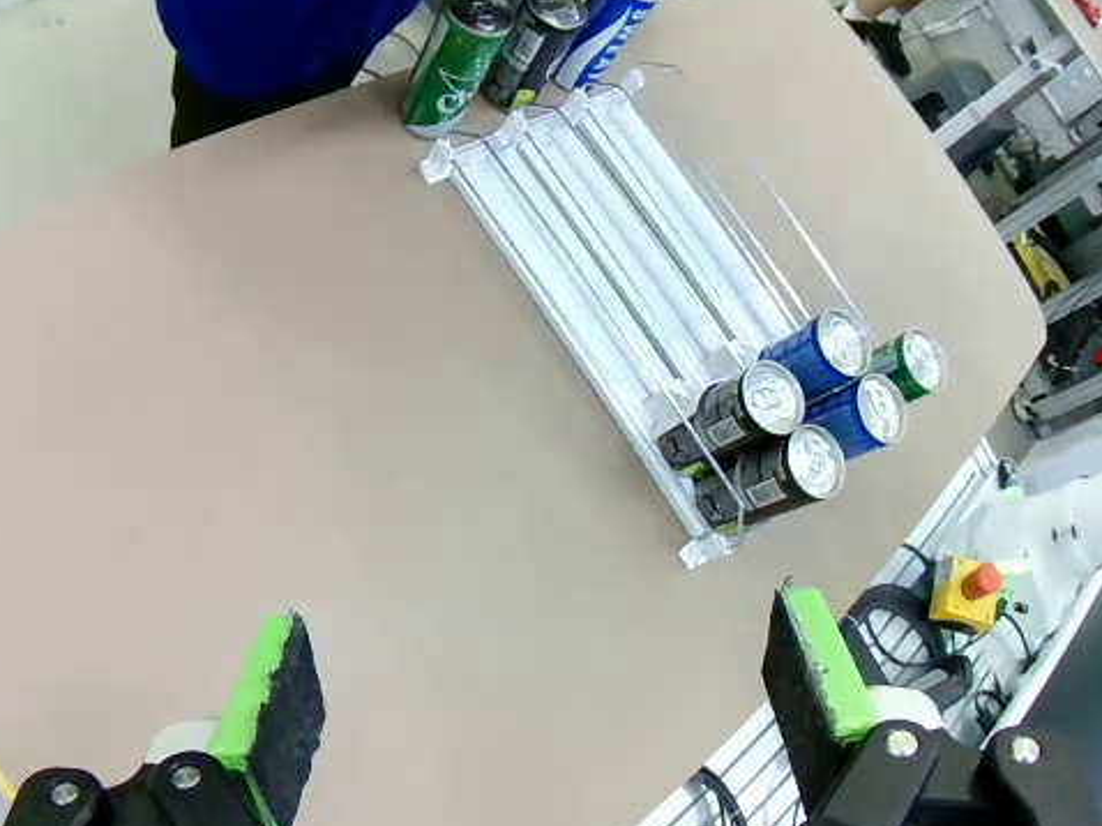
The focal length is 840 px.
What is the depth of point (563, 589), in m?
0.58
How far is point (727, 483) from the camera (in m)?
0.57
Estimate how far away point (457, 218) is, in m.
0.65
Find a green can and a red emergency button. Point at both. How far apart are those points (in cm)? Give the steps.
Green can: pixel (476, 19), depth ≈ 55.0 cm
Red emergency button: pixel (983, 580), depth ≈ 79.7 cm
Gap across the image ≈ 73.7 cm
Depth gap = 79.7 - 55.0 = 24.7 cm
Straight-line distance = sqrt(gap across the image^2 + depth gap^2) = sqrt(73.7^2 + 24.7^2) = 77.7 cm
